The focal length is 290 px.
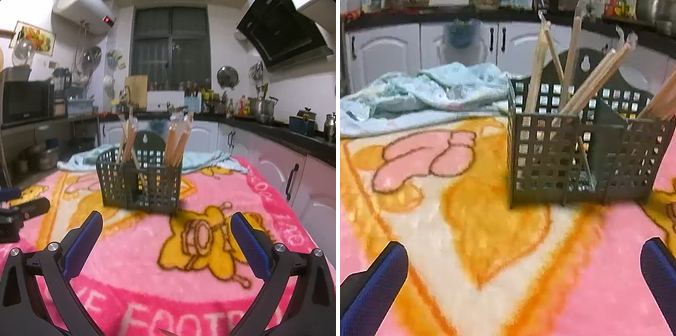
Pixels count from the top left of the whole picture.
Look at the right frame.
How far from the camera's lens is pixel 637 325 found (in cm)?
18.2

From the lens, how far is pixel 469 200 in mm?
311

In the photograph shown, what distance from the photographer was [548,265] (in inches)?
9.38

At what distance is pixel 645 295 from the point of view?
0.677 ft

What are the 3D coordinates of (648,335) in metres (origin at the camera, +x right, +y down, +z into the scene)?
(0.107, 0.130, 0.173)

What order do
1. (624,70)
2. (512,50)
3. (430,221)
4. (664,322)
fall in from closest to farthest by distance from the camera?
(664,322), (430,221), (624,70), (512,50)

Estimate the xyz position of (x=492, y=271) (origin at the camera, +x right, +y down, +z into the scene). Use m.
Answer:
(-0.014, 0.088, 0.232)

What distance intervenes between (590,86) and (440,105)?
32.6 cm

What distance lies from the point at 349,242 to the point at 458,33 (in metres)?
1.288

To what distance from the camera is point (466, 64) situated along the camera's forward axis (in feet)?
4.733

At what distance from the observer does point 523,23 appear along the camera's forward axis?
1368 millimetres

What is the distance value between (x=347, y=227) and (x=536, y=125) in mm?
218

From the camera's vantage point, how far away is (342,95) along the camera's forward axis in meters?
1.336

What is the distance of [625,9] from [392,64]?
1428 millimetres

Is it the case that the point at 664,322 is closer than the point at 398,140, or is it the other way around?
the point at 664,322

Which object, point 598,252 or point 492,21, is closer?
point 598,252

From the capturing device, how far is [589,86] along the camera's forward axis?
247 mm
